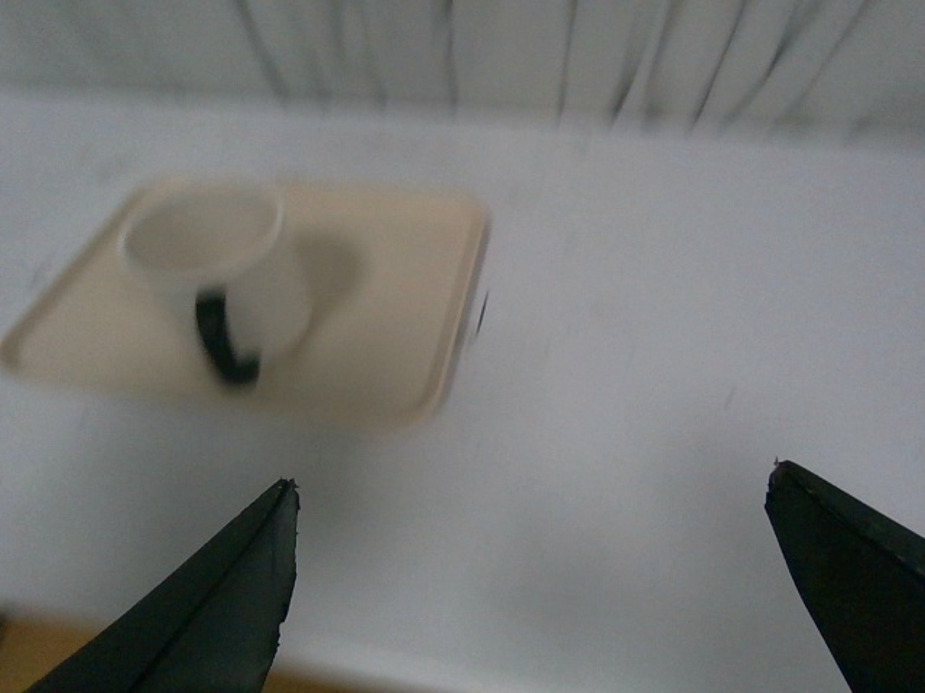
(1) From the camera's view, which side of the handle near (x=236, y=371), right or left, is nearer to the gripper?
Solution: right
(2) Trimming one side off the image so that the handle near (x=236, y=371) stays in, which side goes, the left or right?
Solution: right
